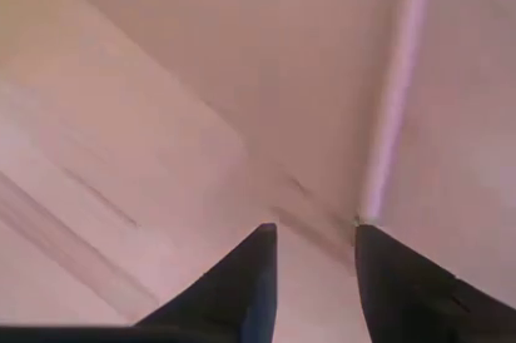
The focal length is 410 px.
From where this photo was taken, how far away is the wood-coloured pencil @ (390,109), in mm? 147
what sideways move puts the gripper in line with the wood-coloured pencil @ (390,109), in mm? right 30
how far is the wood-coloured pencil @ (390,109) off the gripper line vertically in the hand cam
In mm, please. up 24
